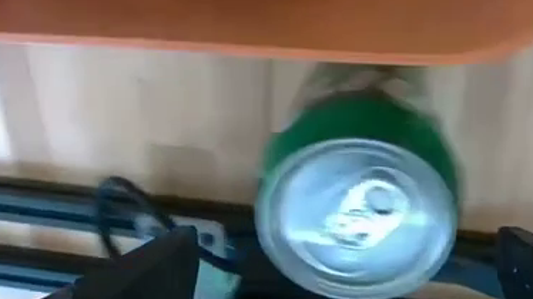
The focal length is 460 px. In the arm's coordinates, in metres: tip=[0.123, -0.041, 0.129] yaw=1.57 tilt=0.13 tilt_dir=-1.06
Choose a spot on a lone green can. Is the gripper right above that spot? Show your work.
Lone green can: at (356, 207)
Where the gripper would land: (352, 204)
Gap right in the image ≈ 0.001 m
Gap up in the image ≈ -0.001 m
Image right, in the arm's axes = (cos(yaw), sin(yaw)) = (cos(1.57), sin(1.57)) = (0.001, 1.000)
Image up, in the arm's axes = (-sin(yaw), cos(yaw)) = (-1.000, 0.001)
Move = gap right · image right + gap up · image up = 0.001 · (0.001, 1.000) + (-0.001) · (-1.000, 0.001) = (0.001, 0.001) m
Target = tip + move = (0.123, -0.041) + (0.001, 0.001) = (0.124, -0.040) m
Distance to move = √(0.001² + 0.001²) = 0.001 m
Lined up (within 0.02 m)? 0.001 < 0.02, so yes
